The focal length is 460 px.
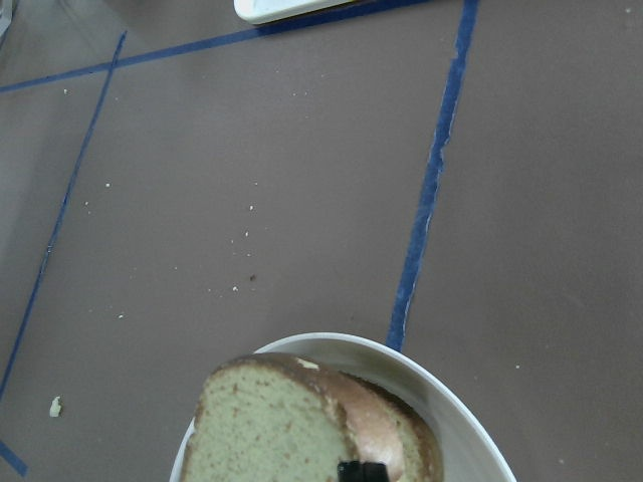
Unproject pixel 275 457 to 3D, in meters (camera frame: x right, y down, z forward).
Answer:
(-0.017, 0.079, 0.167)

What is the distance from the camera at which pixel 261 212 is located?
0.331 metres

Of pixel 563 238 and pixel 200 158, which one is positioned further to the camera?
pixel 200 158

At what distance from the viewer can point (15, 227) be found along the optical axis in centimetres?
56.5

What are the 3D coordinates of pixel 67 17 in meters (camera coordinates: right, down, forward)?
(-0.362, -0.317, 0.658)

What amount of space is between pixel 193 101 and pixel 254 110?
0.279ft

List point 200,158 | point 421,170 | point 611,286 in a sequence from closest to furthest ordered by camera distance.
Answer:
1. point 611,286
2. point 421,170
3. point 200,158

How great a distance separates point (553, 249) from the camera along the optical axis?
216 millimetres

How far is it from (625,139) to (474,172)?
6.9cm

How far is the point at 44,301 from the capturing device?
1.557ft

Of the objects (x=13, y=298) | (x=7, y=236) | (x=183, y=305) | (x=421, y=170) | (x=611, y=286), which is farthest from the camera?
(x=7, y=236)

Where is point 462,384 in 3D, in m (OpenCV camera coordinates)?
(0.068, 0.070, 0.223)

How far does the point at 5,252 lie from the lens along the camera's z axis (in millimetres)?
562

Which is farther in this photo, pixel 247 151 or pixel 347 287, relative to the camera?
pixel 247 151

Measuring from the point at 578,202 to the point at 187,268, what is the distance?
27.0cm

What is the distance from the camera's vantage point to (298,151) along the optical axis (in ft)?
1.069

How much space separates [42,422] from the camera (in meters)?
0.418

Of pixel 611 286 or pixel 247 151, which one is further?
pixel 247 151

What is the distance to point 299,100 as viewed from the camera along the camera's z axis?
1.113 feet

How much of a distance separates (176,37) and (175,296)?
27.2cm

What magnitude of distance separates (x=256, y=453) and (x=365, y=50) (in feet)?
0.851

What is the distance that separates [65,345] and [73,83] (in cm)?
34.0

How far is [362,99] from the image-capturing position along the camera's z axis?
12.05 inches
